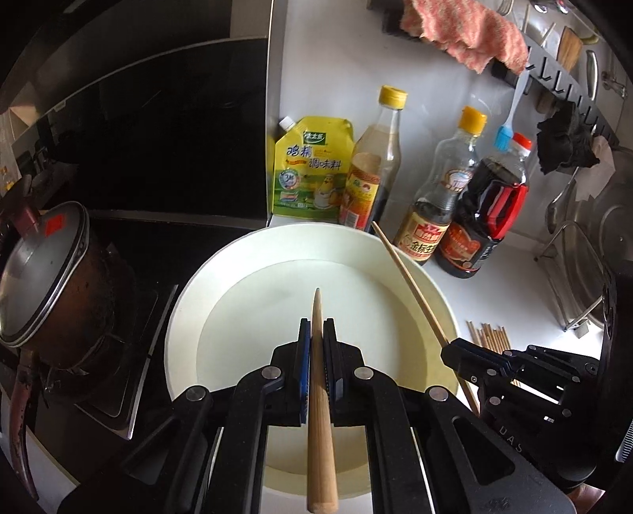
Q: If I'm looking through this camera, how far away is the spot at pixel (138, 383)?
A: About 0.209 m
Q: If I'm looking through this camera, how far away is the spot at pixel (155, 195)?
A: About 0.359 m
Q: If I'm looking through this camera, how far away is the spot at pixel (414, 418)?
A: About 0.064 m
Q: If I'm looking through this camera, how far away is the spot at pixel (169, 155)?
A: About 0.298 m
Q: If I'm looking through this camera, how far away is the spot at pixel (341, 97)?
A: About 0.303 m
